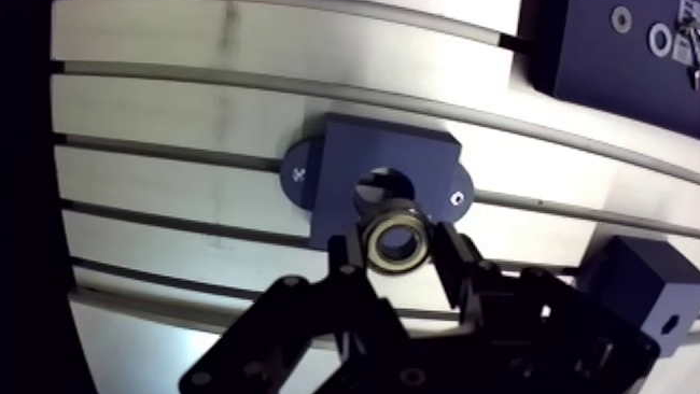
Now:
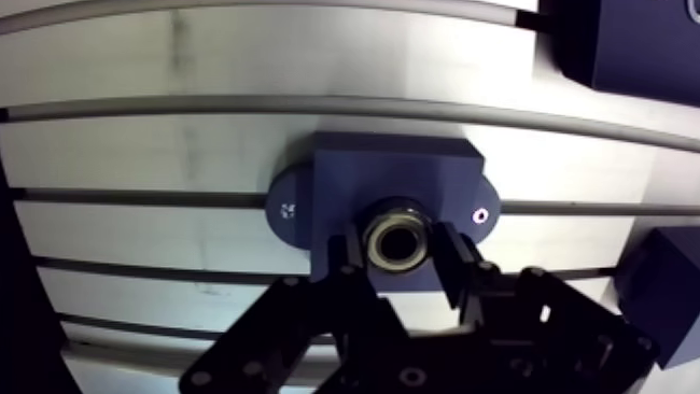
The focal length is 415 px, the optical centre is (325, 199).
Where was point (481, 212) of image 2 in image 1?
[458, 196]
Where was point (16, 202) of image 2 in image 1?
[56, 146]
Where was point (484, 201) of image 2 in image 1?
[460, 186]
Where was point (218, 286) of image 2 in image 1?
[226, 241]
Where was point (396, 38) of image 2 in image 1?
[401, 45]
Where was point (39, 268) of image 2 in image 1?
[64, 211]
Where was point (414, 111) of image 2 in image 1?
[409, 106]
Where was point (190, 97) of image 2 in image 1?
[228, 73]
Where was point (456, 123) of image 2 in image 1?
[442, 119]
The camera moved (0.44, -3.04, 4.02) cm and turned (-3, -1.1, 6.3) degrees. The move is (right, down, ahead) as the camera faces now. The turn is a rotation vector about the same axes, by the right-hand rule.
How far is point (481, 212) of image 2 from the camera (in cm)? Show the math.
In image 1: (458, 196)
Lens distortion: too large to triangulate
Depth ~ 20.4 cm
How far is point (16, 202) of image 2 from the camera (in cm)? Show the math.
In image 1: (56, 146)
Lens distortion: too large to triangulate
Depth ~ 20.2 cm
